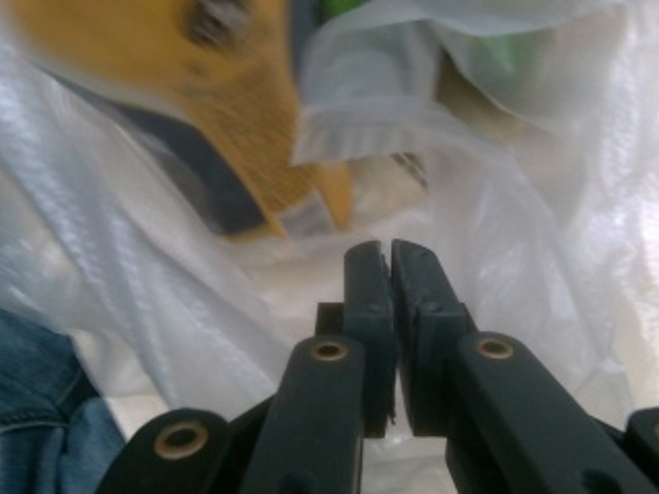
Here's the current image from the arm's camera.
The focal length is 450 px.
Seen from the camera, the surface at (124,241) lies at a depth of 180 mm.
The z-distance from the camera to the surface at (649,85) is 178 mm.
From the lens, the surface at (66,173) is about 179 mm away.
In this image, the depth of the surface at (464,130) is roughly 180 mm.
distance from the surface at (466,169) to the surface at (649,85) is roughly 83 mm
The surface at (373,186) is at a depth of 181 mm.
